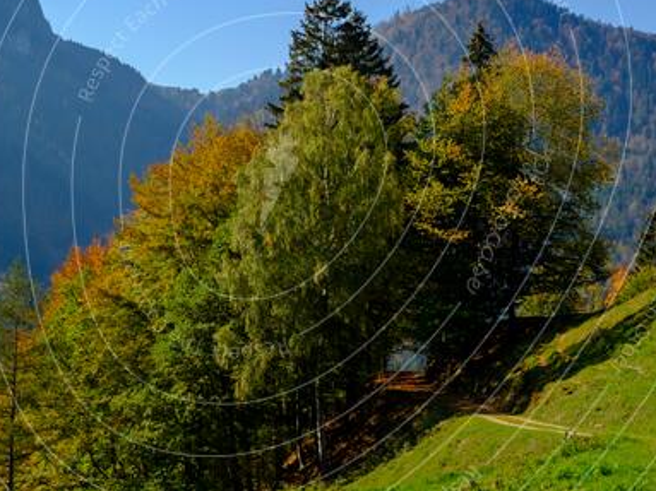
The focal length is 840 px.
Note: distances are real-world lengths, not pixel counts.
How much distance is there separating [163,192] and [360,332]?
13963 mm

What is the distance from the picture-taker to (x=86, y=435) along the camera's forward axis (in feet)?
138

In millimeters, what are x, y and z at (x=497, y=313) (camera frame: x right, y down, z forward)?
(10743, 4339, 54266)

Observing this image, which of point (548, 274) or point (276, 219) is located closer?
point (276, 219)

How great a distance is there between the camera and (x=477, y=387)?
47.6m

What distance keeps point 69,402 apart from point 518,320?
29.6 metres

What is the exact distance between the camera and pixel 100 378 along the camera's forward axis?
4274 cm

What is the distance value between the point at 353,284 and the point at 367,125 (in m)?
7.80

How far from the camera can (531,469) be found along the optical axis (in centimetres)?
1878

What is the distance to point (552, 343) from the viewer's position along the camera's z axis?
4859 centimetres

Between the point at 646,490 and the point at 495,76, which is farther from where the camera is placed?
the point at 495,76

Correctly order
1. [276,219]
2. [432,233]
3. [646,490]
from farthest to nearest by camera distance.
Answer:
[432,233]
[276,219]
[646,490]

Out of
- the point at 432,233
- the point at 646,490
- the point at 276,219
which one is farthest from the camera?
the point at 432,233

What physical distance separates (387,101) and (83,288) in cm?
2041

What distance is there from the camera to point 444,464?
1311 inches

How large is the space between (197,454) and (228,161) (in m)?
16.1

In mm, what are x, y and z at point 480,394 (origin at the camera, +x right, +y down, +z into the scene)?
(8214, 8066, 46253)

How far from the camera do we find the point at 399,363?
5213 centimetres

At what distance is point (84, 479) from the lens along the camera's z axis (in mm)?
41896

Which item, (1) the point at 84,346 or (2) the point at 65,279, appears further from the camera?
(2) the point at 65,279

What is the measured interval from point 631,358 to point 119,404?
79.4 feet

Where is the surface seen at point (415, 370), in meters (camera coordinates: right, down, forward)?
(5.79, 8.36, 56.85)

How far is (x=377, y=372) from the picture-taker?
45.7m
